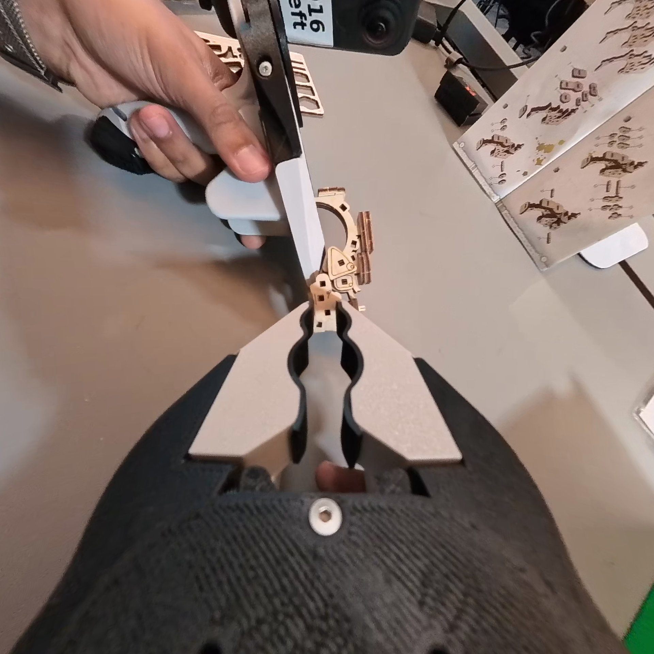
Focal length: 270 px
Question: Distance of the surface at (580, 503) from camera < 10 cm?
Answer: No.

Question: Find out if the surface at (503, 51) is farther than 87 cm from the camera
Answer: No.

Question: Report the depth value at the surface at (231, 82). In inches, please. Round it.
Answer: 6 in.

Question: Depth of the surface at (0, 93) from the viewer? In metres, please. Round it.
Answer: 0.18 m.

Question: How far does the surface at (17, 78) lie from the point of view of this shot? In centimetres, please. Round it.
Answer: 19 cm.

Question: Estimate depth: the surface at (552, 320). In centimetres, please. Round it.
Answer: 26 cm.

